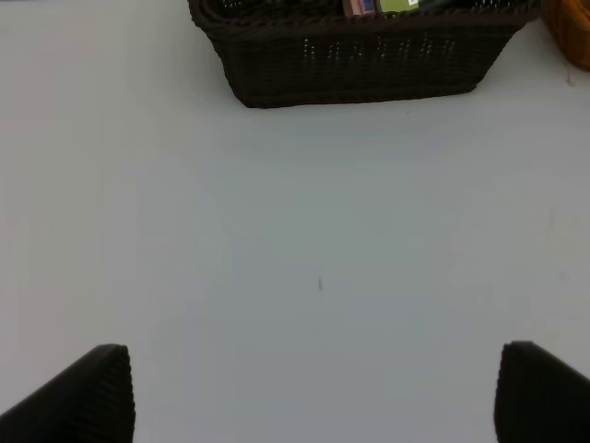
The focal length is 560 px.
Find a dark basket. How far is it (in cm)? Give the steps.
Position in the image: (369, 64)
Opposite edges: (217, 54), (499, 54)
Size in pixels = 499 − 217 = 282 px
Real size ≈ 24.3 cm
Distance from the camera = focal length × real size / size in pixels = 560 × 24.3 / 282 = 48.3 cm
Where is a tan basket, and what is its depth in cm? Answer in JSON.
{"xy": [573, 38], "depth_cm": 54.1}
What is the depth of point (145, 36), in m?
0.59
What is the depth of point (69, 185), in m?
0.47
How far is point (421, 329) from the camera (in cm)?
39.3
